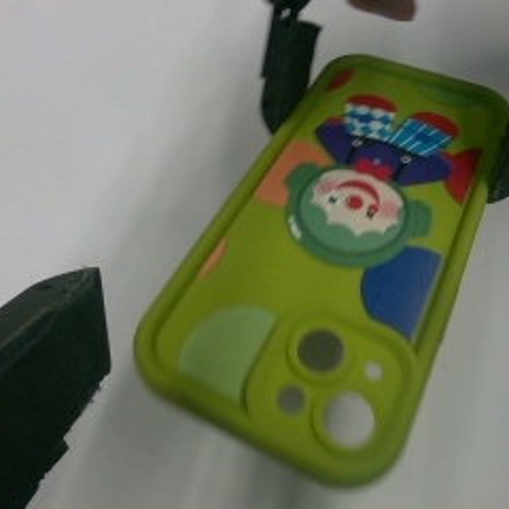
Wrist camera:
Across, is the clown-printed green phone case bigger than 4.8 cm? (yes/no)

Yes.

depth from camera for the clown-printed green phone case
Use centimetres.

13 cm.

